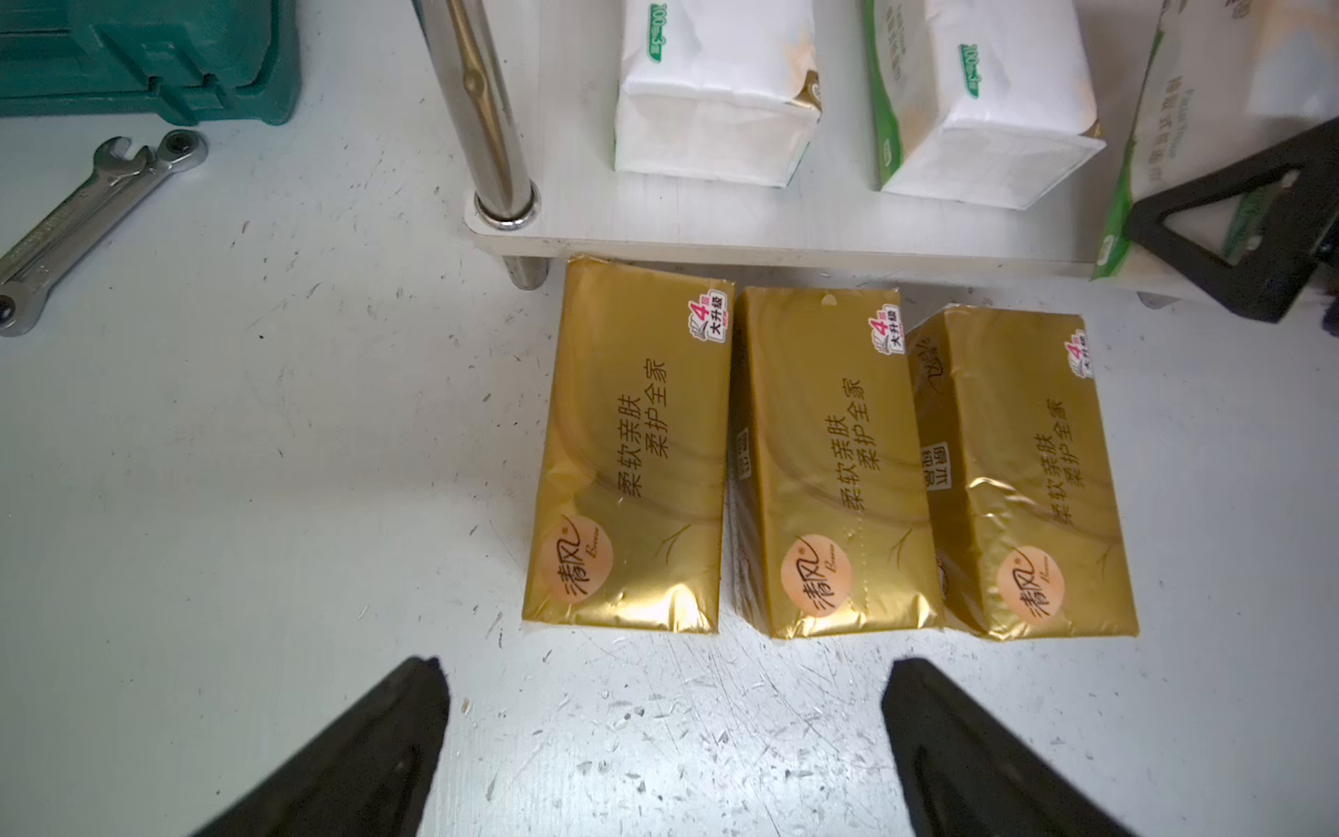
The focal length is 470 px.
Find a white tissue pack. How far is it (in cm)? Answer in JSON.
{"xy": [718, 91], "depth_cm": 19.4}
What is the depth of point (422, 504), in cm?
25.4
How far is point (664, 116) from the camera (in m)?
0.205
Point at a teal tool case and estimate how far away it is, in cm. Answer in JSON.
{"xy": [192, 62], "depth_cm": 24.6}
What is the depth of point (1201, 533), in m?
0.315
